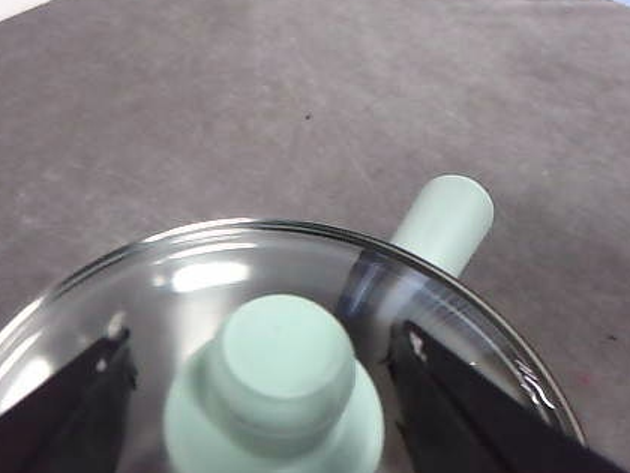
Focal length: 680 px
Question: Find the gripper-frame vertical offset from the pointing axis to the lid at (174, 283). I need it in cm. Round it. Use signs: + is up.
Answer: -4

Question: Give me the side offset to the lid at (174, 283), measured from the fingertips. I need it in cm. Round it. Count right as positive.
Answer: -3

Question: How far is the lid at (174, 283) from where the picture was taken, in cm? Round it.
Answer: 22

